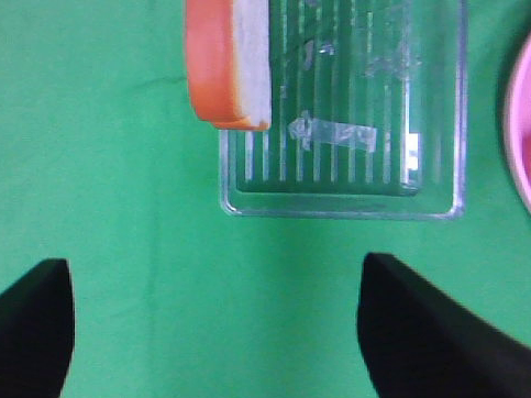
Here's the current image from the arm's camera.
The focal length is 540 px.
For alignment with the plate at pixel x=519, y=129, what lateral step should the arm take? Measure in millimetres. right: 184 millimetres
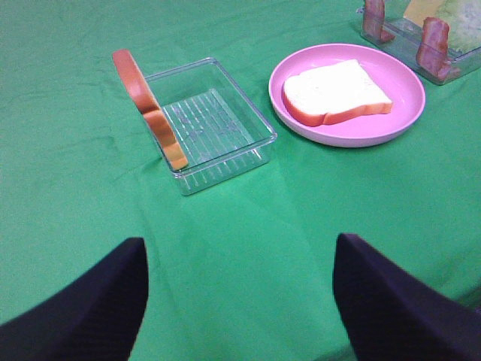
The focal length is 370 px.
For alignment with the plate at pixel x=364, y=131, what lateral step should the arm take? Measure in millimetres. right: 173 millimetres
